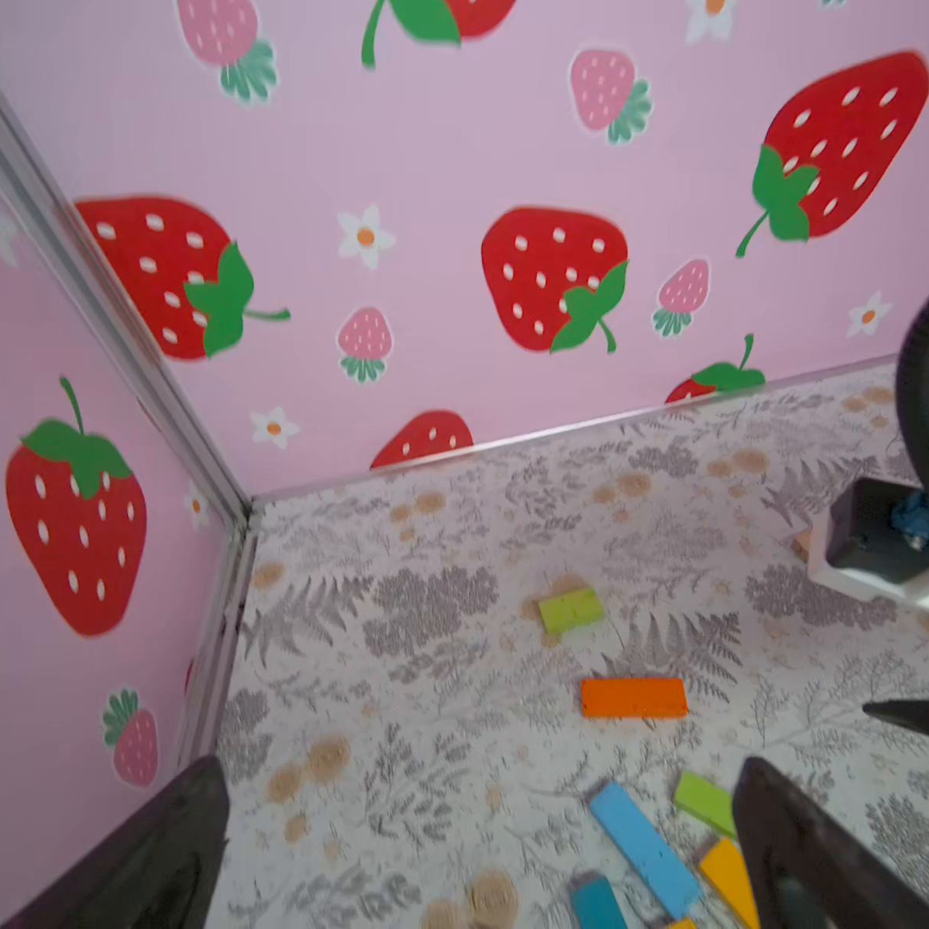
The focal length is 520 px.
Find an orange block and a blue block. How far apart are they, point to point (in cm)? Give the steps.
Orange block: pixel (631, 698), depth ≈ 45.2 cm
Blue block: pixel (662, 869), depth ≈ 36.9 cm
Offset across the image ≈ 8.1 cm
Depth offset = 45.2 − 36.9 = 8.3 cm
Distance = √(offset across the image² + depth offset²) = √(8.1² + 8.3²) = 11.6 cm
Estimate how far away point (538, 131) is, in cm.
50.4
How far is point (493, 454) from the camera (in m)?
0.714
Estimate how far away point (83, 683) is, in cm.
43.7
